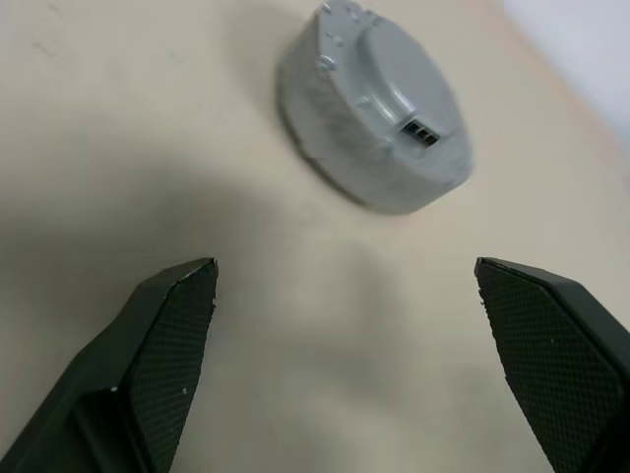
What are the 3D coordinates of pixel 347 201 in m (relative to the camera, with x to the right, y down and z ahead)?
(0.013, -0.015, 0.155)

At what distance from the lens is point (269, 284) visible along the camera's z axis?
118mm

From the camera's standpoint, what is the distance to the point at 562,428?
0.224ft

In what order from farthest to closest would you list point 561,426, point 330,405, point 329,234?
1. point 329,234
2. point 330,405
3. point 561,426

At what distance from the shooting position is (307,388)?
107 millimetres

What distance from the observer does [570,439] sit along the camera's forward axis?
0.218 feet

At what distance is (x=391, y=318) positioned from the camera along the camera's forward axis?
0.14 m

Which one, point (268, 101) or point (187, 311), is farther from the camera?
point (268, 101)

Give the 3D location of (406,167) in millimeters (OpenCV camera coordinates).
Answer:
(32, -25, 137)

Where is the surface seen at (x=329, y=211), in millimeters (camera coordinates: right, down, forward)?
(5, -10, 147)

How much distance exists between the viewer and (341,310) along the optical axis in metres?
0.13

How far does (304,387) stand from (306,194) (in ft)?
0.23

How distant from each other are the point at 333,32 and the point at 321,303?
97 millimetres

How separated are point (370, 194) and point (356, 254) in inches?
0.98

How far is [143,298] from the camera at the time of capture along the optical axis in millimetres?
70

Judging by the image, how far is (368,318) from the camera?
0.440 ft

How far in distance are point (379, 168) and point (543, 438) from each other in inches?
3.71

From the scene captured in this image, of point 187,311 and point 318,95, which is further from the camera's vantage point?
point 318,95

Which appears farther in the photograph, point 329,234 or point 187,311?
point 329,234

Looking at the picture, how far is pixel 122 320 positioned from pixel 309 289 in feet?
0.23

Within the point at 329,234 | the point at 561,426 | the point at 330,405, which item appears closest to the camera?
the point at 561,426

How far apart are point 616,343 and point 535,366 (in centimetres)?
1.8

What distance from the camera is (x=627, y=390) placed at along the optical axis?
2.18 inches
